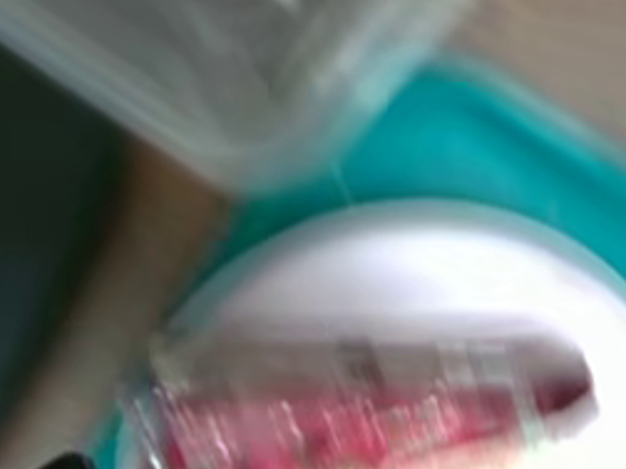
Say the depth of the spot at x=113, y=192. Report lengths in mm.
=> 262 mm
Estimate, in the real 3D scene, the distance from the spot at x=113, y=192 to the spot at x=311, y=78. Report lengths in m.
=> 0.07 m
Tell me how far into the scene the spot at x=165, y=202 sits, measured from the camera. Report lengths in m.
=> 0.26 m
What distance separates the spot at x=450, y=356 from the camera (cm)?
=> 26 cm
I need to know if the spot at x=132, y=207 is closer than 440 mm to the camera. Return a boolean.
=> true
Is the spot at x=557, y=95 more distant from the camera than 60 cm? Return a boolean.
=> false
